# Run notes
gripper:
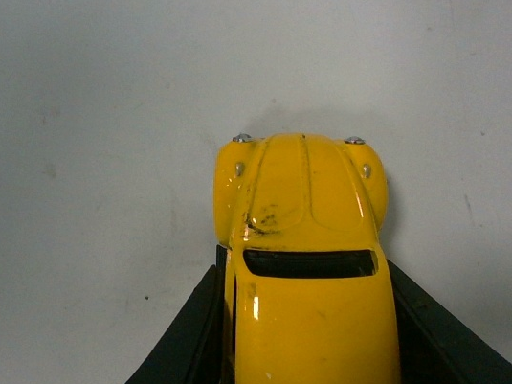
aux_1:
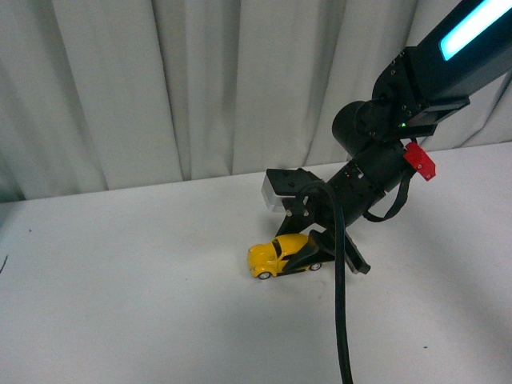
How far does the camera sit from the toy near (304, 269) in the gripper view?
8.3 cm
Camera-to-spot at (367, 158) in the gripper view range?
10.1 cm
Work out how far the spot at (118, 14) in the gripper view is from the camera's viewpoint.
13.3 cm
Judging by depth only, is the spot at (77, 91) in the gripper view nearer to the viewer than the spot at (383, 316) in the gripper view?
No
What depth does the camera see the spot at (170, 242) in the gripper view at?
11.7 cm
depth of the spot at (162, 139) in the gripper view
12.4 cm
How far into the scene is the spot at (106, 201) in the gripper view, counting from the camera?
11.8 cm
